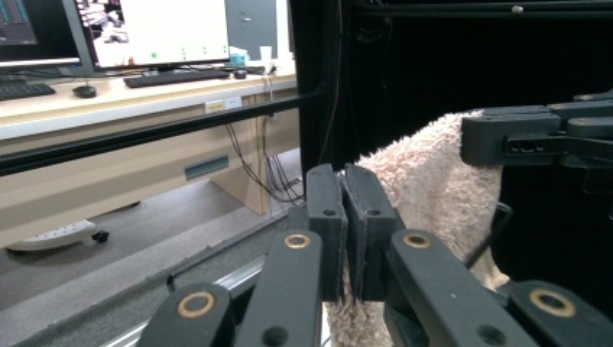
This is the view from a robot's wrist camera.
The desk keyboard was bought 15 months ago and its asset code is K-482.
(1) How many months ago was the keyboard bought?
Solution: The keyboard was bought 15 months ago.
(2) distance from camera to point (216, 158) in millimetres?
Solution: 1451
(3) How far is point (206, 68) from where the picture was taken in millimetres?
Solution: 1551
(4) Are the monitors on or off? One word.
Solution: On
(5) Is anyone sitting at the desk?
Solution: No, nobody is there.
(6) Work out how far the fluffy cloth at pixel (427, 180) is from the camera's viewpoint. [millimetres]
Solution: 163
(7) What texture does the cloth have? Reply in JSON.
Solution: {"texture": "fluffy"}
